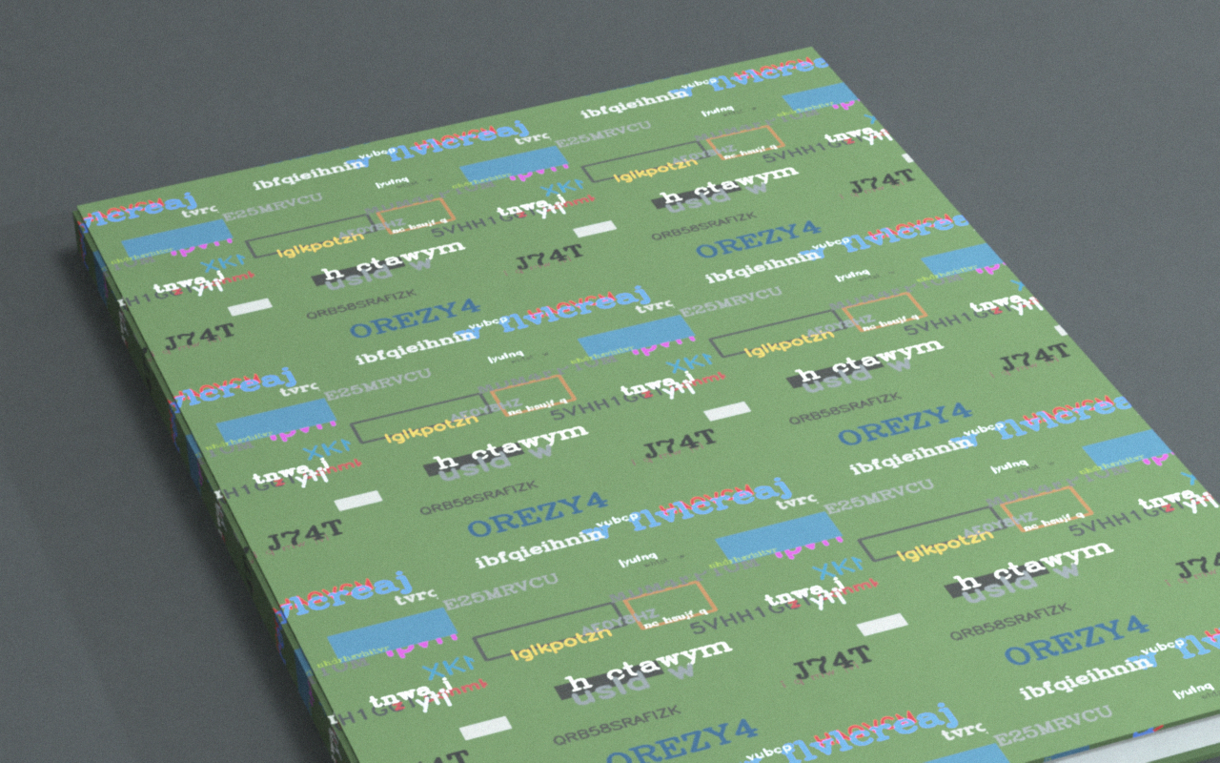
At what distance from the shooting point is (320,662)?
638 millimetres

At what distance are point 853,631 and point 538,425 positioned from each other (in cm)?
8.3

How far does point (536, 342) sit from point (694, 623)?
0.09 meters

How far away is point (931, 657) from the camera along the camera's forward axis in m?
0.63

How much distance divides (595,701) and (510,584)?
3.6 centimetres

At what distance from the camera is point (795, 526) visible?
66.4 cm

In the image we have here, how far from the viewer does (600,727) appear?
2.035ft

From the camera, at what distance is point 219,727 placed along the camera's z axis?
0.64 meters

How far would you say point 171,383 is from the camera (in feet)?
2.33

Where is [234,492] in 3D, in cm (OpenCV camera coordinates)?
(-6.5, 1.9, 67.9)

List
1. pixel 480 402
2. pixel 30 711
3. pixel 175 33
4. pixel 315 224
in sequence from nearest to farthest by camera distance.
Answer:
pixel 30 711 → pixel 480 402 → pixel 315 224 → pixel 175 33

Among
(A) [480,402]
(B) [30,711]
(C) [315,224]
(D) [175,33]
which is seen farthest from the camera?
(D) [175,33]

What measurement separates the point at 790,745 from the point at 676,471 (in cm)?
7.9

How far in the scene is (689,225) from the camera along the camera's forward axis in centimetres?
74.8

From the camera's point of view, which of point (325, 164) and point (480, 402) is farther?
point (325, 164)

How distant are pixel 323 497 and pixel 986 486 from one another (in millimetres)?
114

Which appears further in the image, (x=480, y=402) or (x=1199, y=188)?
(x=1199, y=188)

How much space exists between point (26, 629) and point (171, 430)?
60 mm

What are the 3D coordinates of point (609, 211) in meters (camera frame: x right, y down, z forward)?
(0.000, -0.033, 0.754)

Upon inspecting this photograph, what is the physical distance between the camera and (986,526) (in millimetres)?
661

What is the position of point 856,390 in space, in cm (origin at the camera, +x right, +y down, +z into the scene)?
(4.4, 0.2, 69.8)

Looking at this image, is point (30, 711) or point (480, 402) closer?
point (30, 711)

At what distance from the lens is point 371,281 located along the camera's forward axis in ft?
2.42
